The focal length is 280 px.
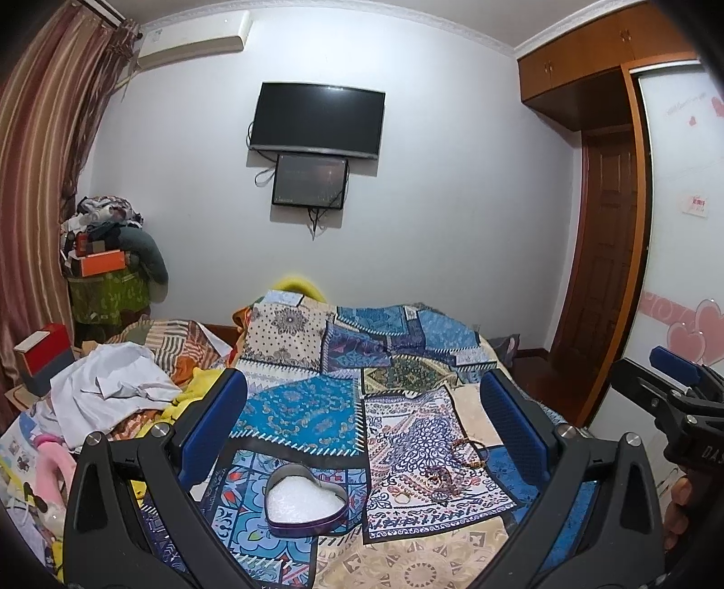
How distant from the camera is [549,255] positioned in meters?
1.852

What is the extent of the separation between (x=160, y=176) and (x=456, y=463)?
1.968 metres

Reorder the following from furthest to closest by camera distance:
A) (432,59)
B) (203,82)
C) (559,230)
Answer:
(559,230) > (432,59) > (203,82)

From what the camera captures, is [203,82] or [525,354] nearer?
[203,82]

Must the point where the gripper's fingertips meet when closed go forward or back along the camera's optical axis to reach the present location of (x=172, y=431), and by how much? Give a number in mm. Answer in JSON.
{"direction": "back", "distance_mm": 67}

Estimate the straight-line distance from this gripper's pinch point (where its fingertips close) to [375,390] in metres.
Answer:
0.485

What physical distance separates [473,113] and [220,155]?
1647 millimetres

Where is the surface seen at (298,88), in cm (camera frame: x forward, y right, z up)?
(125.3, -36.6, 116.5)

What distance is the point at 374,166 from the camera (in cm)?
150.8

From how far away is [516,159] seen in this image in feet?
5.289

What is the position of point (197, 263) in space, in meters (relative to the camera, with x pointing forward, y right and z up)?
(1.489, -1.018, 0.174)

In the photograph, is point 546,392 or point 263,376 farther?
point 546,392

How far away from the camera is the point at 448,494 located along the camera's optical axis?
25.8 cm

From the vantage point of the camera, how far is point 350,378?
62.0 cm

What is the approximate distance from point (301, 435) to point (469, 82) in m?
2.141

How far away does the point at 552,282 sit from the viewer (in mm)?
1927

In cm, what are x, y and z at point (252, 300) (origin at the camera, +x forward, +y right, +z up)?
(161.5, -67.7, -5.1)

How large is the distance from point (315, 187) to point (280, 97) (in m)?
0.607

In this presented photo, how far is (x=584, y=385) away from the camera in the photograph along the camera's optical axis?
1484 mm

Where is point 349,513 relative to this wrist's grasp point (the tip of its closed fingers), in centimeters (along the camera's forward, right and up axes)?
(12.8, -1.6, -23.3)

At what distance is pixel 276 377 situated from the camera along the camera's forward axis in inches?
25.43

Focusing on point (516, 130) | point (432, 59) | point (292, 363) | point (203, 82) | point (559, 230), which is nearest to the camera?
point (292, 363)

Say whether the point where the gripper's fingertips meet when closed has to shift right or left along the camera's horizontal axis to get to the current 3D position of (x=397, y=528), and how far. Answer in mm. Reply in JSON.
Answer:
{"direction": "right", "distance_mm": 35}

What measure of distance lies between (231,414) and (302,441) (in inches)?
13.56

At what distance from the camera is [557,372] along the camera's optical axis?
6.034 feet

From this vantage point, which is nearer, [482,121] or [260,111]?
[260,111]

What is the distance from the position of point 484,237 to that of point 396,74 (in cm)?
123.4
